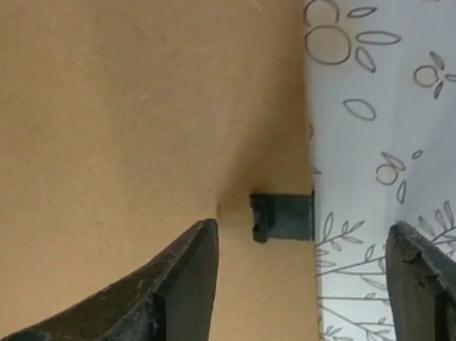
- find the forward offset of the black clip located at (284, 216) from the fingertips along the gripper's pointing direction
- ~0.3 inches.
